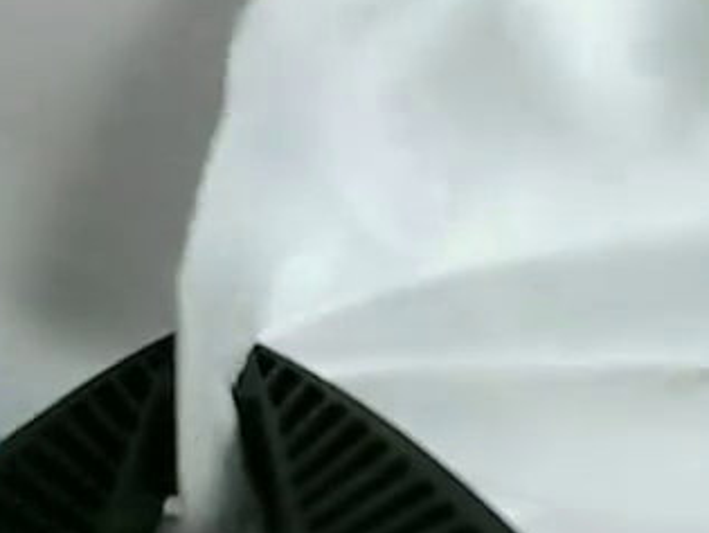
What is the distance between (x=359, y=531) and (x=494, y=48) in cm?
5.9

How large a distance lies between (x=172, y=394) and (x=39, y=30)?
4.8cm

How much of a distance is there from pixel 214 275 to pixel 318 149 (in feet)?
0.07

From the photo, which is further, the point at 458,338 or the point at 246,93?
the point at 458,338

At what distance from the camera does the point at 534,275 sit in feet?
0.46

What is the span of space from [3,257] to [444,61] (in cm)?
6.6

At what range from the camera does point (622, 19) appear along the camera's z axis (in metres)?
0.12

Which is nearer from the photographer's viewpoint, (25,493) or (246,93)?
(25,493)

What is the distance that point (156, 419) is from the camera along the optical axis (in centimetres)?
11.6

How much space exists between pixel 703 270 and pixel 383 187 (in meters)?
0.05

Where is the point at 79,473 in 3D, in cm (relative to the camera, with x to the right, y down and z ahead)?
(-2.8, 2.1, 10.3)

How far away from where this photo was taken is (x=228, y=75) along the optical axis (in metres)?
0.12

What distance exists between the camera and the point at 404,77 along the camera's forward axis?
12.4 centimetres

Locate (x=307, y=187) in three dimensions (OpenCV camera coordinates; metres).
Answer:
(-0.006, -0.010, 0.129)

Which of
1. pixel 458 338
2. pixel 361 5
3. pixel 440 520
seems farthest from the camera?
pixel 458 338

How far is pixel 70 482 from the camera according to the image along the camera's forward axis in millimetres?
102

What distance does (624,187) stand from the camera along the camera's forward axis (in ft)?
0.45

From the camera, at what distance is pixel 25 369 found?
0.15 meters

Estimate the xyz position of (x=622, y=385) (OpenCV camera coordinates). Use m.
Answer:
(0.039, 0.017, 0.152)

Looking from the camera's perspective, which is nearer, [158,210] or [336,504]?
[336,504]

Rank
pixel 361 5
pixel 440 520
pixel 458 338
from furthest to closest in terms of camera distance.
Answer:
1. pixel 458 338
2. pixel 361 5
3. pixel 440 520

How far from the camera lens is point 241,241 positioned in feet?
0.42

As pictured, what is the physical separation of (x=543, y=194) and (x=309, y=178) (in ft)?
0.10
